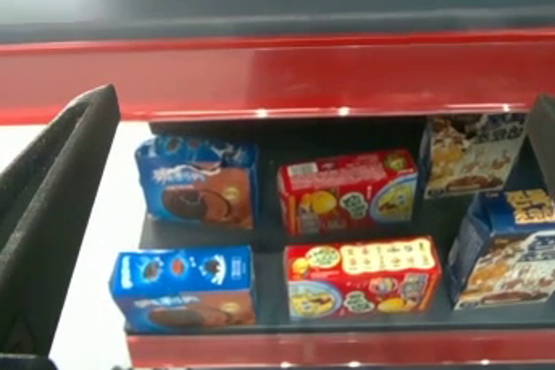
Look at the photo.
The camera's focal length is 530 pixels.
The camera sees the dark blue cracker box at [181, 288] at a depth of 48.8 cm.
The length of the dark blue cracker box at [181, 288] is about 13.1 cm.
